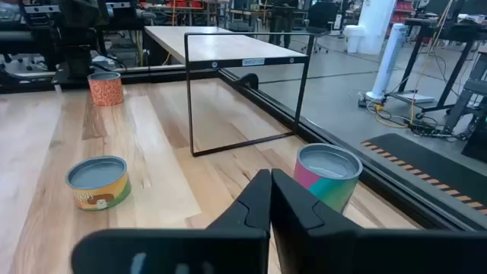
Taken left-right from the claw, the pink-and-teal can at pixel (x=329, y=167) is located 7.2 centimetres to the right.
Measured along the approach axis, the fingertips are short of the pink-and-teal can at pixel (x=329, y=167) by 13.2 centimetres.
